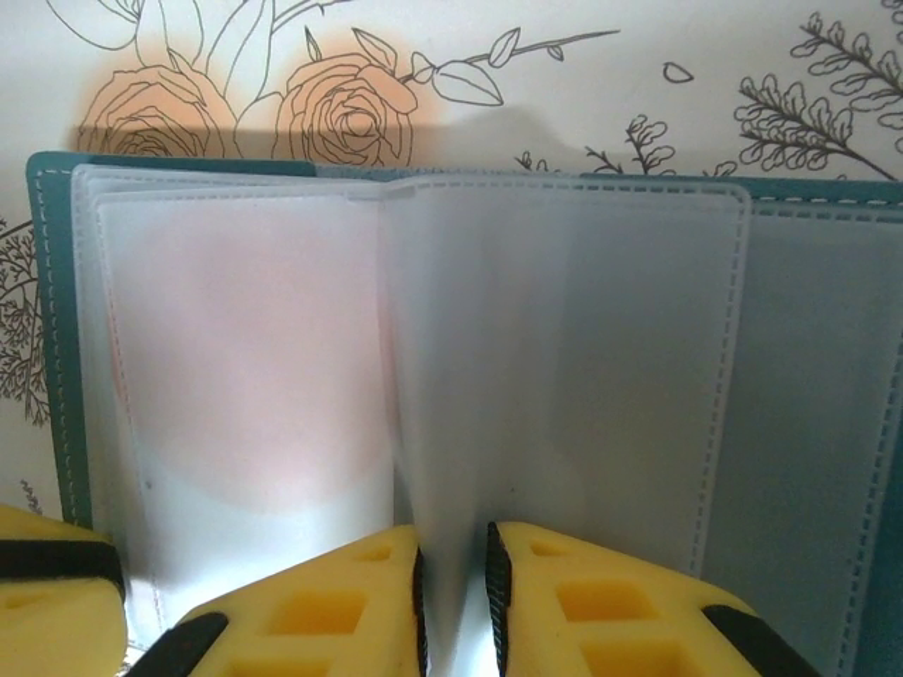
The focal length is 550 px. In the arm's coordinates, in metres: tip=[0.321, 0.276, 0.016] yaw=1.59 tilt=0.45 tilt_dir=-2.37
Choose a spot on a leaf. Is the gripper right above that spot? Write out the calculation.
Leaf: pixel (462, 83)
Going straight down, the gripper lands at: (462, 547)
Offset right in the image ~ 0.000 m
Offset up in the image ~ 0.076 m
Image right, in the arm's axes = (cos(yaw), sin(yaw)) = (cos(1.59), sin(1.59)) = (-0.019, 1.000)
Image up, in the arm's axes = (-sin(yaw), cos(yaw)) = (-1.000, -0.019)
Move = offset right * image right + offset up * image up = 0.000 * (-0.019, 1.000) + 0.076 * (-1.000, -0.019) = (-0.076, -0.001) m
Target = tip + move = (0.321, 0.276) + (-0.076, -0.001) = (0.245, 0.275) m
Distance to move = sqrt((-0.076)**2 + (-0.001)**2) = 0.076 m
Lined up (within 0.02 m)? 0.076 >= 0.02, so no
